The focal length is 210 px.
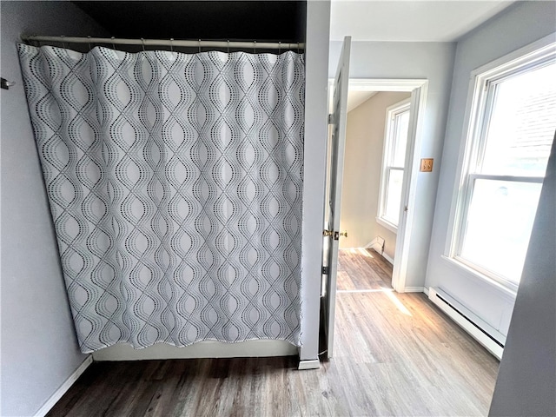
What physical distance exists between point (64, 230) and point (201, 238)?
2.43ft

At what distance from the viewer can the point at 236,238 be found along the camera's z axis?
1262mm

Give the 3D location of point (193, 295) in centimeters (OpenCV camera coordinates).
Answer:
(-52, 54, 132)

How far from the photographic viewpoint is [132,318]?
1310 millimetres

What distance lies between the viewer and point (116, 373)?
140 centimetres

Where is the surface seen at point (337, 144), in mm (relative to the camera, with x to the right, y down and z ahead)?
(362, -388, 1303)

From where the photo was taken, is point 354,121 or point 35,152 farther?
point 354,121

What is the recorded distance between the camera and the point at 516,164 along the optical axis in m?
1.53

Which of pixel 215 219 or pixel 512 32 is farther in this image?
pixel 512 32

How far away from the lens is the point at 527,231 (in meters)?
1.43

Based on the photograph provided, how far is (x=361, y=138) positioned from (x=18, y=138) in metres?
4.03

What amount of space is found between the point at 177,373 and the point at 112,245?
0.94 metres

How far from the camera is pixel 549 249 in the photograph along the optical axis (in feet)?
2.04

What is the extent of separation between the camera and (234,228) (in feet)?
4.10

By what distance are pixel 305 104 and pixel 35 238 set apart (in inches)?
61.4

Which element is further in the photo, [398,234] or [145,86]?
[398,234]

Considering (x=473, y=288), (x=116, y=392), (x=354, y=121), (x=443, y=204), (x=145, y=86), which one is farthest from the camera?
(x=354, y=121)

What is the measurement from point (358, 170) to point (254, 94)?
3277 mm

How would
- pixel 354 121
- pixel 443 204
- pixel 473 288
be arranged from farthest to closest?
pixel 354 121, pixel 443 204, pixel 473 288

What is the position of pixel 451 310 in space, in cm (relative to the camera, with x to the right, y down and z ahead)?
(152, 90, 188)

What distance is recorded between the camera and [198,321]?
137 centimetres

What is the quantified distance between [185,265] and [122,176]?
23.3 inches

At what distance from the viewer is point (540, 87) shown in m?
1.39
